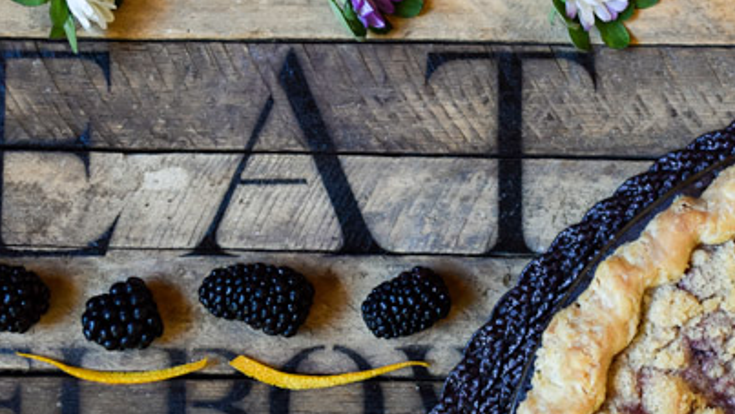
Find the depth of the spot at pixel 489,6. In centimeters, please. Reply in plain English.
Answer: The depth of the spot at pixel 489,6 is 41.0 cm.
is the blackberry at 259,296 closer than 30 cm to the camera
(Y/N)
Answer: N
How far does the orange peel strip at 309,380 lie from the point of view of this shot (centimeters)? Reply in plain English.
Answer: Along the camera's viewing axis, the orange peel strip at 309,380 is 40.1 cm out.
Find the real distance, not the image one, between the orange peel strip at 309,380 and the blackberry at 259,296. In centimeters, please. Reply in plain English.
Answer: Between the orange peel strip at 309,380 and the blackberry at 259,296, the distance is 3.3 cm.
At what distance from the camera does the spot at pixel 166,113 appear (centimeters)? Reply in plain English.
Answer: The range from the camera to the spot at pixel 166,113 is 40.9 cm.
Check whether the distance from the camera to the spot at pixel 50,103 exceeds 30 cm. (Y/N)
Answer: Y
